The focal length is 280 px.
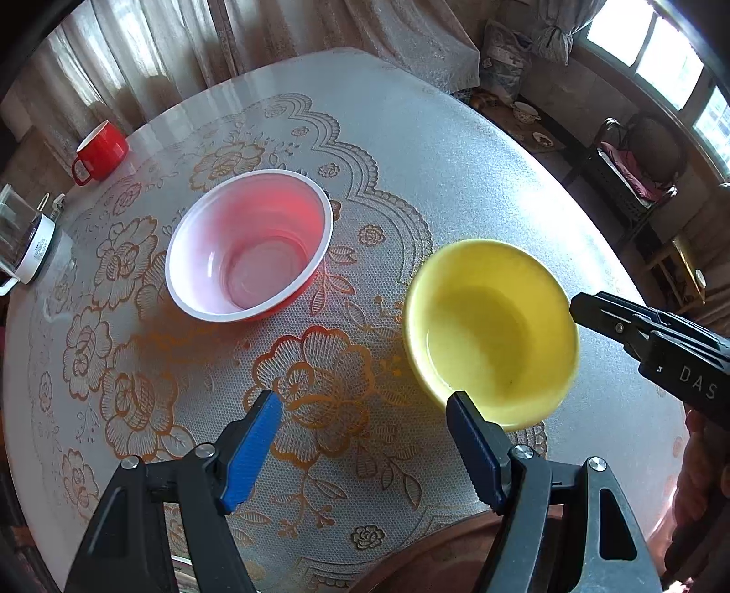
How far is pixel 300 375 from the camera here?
18.0cm

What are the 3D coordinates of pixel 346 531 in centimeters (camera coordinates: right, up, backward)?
(-1.1, -14.0, -14.4)

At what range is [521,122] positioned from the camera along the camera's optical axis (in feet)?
4.96

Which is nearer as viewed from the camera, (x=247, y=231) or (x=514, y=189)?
(x=247, y=231)

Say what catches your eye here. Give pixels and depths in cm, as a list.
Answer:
- red bowl (250, 244): 21.0 cm
- yellow bowl (491, 331): 18.4 cm
- table (456, 151): 25.2 cm

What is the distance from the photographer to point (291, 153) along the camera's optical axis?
253 millimetres

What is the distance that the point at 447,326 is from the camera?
18.4cm

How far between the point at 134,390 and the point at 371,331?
209 mm

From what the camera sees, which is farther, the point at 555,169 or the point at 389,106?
the point at 555,169

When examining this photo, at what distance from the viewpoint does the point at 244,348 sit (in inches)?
7.34

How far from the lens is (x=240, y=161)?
0.25 metres

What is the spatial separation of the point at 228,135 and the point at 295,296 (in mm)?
285

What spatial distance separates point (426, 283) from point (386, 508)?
0.14 metres

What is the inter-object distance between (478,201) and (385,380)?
0.595 ft

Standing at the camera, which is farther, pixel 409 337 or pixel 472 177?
pixel 472 177

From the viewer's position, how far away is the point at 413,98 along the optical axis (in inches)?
11.62

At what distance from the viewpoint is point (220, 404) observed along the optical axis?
0.17 meters

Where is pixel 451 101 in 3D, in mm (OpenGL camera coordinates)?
(128, 311, -297)
